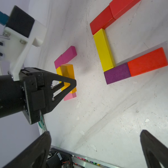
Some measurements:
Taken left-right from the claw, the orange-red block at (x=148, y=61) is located 4 inches right.
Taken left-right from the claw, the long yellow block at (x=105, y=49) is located 1 inch right.
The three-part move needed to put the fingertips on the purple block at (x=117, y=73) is 2 inches right, 0 inches up and 5 inches forward.
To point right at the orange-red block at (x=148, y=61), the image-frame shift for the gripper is up.
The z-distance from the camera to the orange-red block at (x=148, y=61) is 7 inches.
